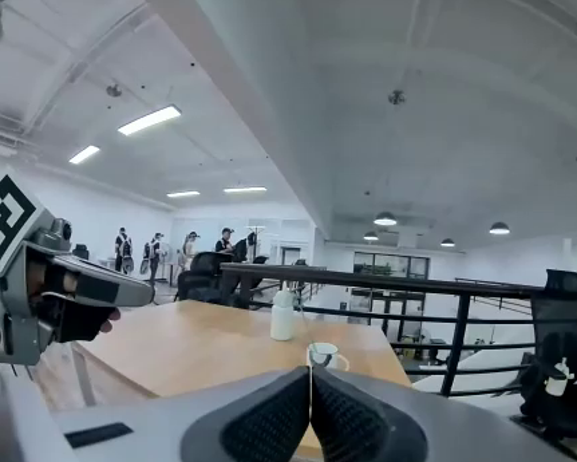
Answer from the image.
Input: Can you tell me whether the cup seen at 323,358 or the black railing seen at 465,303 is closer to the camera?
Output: the cup
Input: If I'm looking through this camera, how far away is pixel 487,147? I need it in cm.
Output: around 269.8cm
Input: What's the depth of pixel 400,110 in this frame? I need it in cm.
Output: around 268.5cm
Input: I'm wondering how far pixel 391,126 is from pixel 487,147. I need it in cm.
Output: around 199.6cm
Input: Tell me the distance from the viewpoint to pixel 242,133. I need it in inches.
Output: around 153.2in
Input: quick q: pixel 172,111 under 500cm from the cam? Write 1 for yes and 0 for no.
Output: 1
